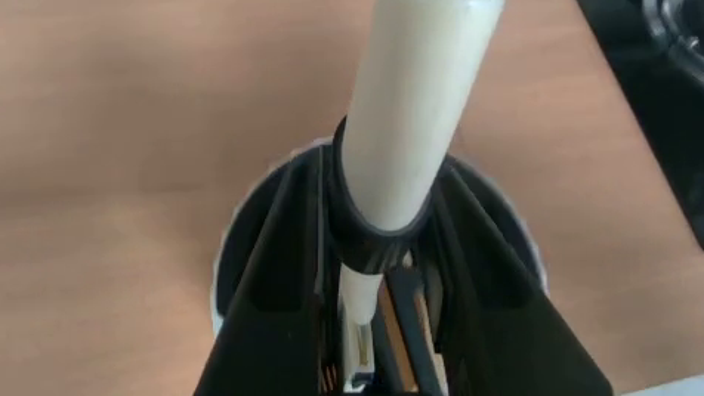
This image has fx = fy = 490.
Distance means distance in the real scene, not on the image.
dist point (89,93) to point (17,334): 19.9 cm.
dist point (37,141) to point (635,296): 50.6 cm.
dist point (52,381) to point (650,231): 48.6 cm.
